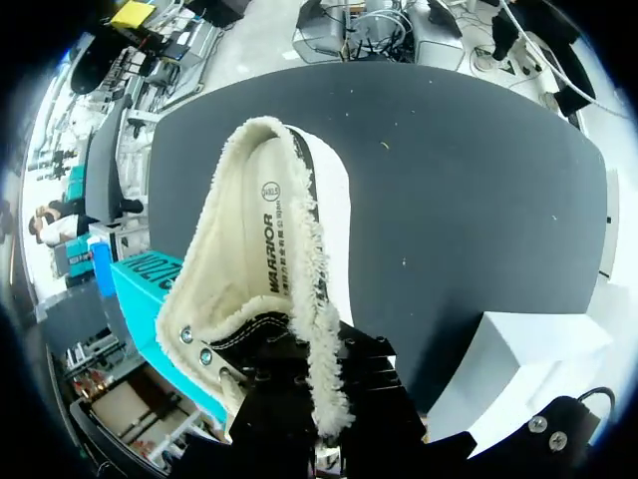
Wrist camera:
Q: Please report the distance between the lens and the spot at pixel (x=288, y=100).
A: 28.0 centimeters
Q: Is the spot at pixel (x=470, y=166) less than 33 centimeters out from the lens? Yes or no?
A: yes
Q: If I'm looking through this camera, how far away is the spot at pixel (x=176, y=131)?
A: 36.2 centimeters
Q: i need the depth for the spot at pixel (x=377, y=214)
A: 28.2 centimeters
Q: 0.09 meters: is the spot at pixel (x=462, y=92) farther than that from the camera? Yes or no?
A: yes
